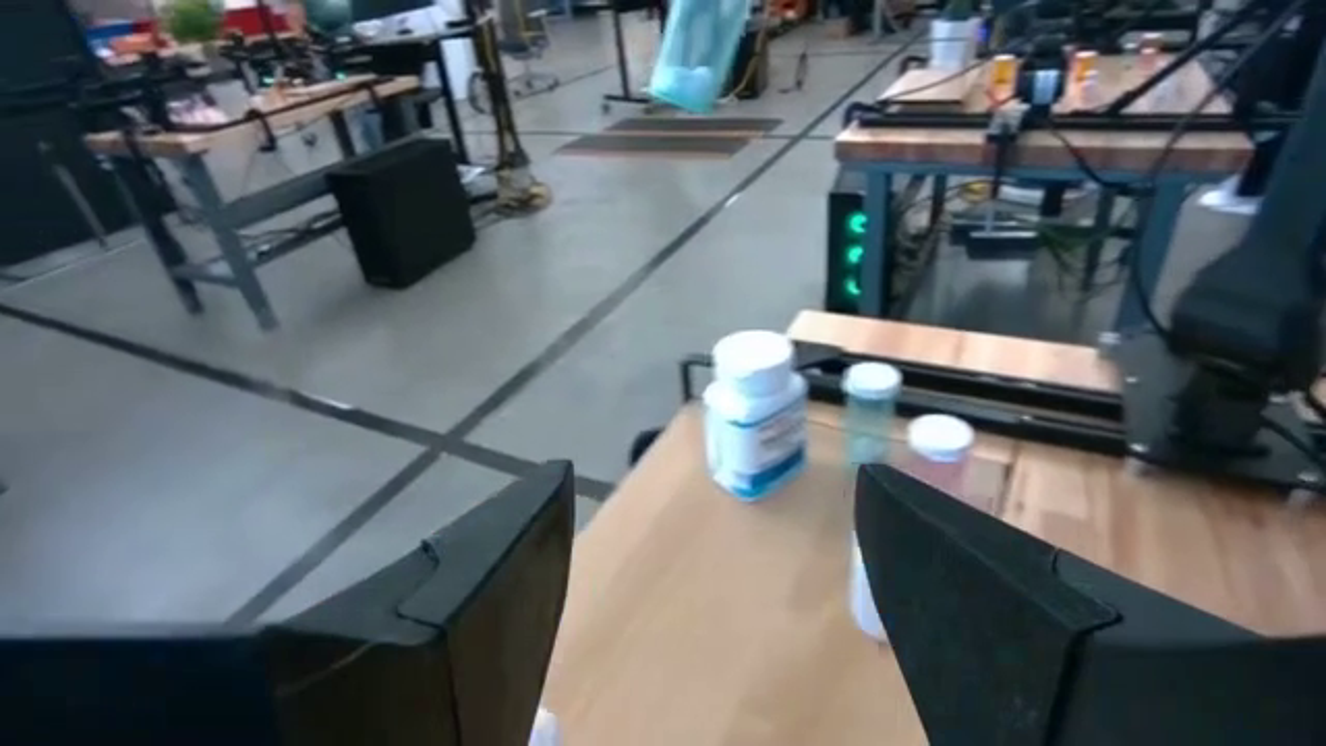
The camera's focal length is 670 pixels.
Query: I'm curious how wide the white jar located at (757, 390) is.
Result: 5.3 centimeters
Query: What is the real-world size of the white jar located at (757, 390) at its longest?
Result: 9.1 centimeters
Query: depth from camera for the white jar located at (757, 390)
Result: 34.5 centimeters
